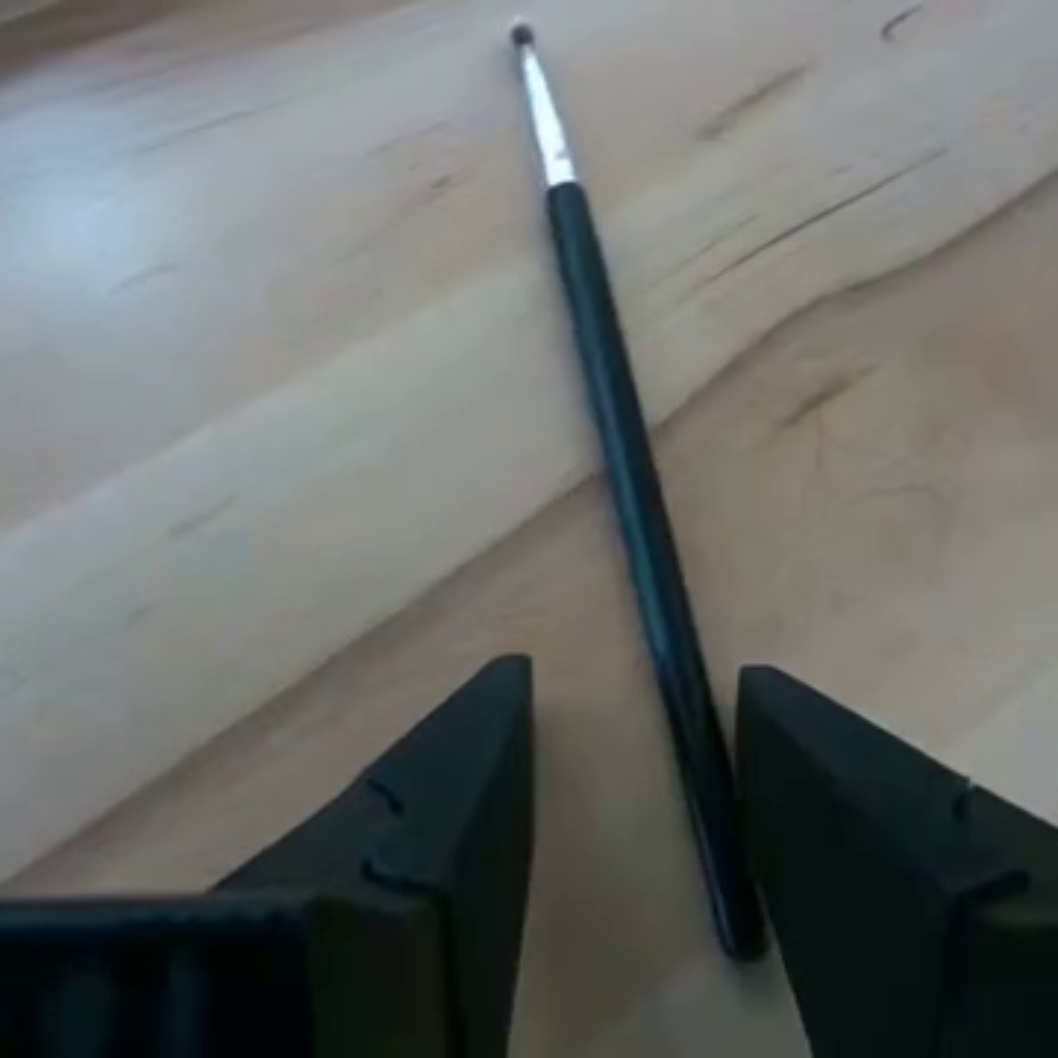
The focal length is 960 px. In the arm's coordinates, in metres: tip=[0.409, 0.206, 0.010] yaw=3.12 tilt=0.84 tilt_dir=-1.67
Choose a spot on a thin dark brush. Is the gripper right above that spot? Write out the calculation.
Thin dark brush: pixel (618, 442)
Going straight down, the gripper lands at: (643, 704)
Offset right in the image ~ -0.003 m
Offset up in the image ~ 0.033 m
Image right, in the arm's axes = (cos(yaw), sin(yaw)) = (cos(3.12), sin(3.12)) = (-1.000, 0.022)
Image up, in the arm's axes = (-sin(yaw), cos(yaw)) = (-0.022, -1.000)
Move = offset right * image right + offset up * image up = -0.003 * (-1.000, 0.022) + 0.033 * (-0.022, -1.000) = (0.002, -0.033) m
New position = tip + move = (0.409, 0.206) + (0.002, -0.033) = (0.411, 0.173) m
Length of the move = sqrt(0.002**2 + (-0.033)**2) = 0.033 m
Lined up (within 0.02 m)? 0.033 >= 0.02, so no
